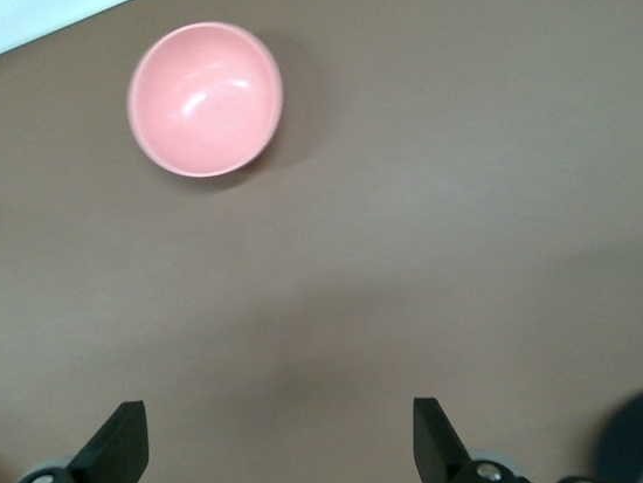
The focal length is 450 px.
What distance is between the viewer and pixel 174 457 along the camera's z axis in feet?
1.46

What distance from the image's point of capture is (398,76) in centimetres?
41.8

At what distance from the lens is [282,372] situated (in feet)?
1.41

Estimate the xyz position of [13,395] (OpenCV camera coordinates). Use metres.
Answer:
(-0.327, 0.164, 0.467)

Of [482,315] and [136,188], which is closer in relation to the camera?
[482,315]

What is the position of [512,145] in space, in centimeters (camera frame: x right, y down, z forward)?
(17.0, -8.5, 40.5)

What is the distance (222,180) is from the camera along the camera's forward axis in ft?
1.44

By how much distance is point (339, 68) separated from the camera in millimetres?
425

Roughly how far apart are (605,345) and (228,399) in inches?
13.58

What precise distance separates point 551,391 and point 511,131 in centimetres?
23.2

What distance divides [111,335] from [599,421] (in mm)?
462

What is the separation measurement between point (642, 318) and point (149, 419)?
0.47 m

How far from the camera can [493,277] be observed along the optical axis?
1.335 ft

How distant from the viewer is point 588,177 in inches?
15.62

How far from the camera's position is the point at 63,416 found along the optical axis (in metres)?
0.46

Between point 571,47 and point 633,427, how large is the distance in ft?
1.09

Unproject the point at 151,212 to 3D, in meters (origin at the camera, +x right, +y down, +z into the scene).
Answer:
(-0.171, -0.029, 0.448)

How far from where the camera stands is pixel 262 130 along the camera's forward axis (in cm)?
41.8

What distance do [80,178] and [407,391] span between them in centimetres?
38.8

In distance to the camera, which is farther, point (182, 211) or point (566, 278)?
point (182, 211)

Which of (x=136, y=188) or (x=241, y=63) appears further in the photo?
(x=136, y=188)
